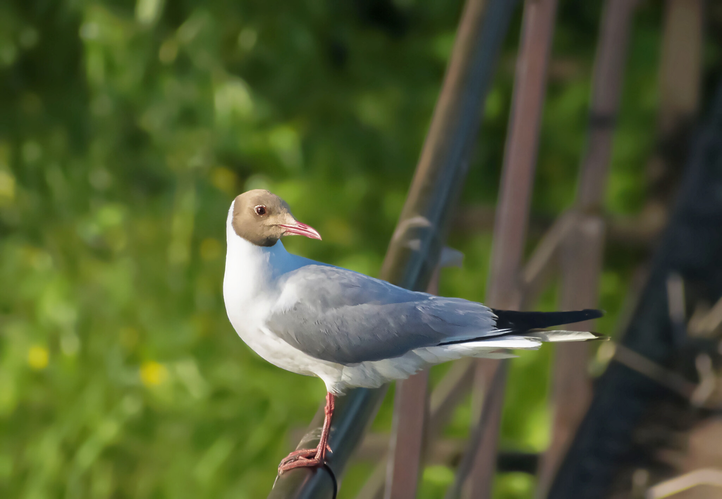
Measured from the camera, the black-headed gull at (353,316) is 89 cm away.
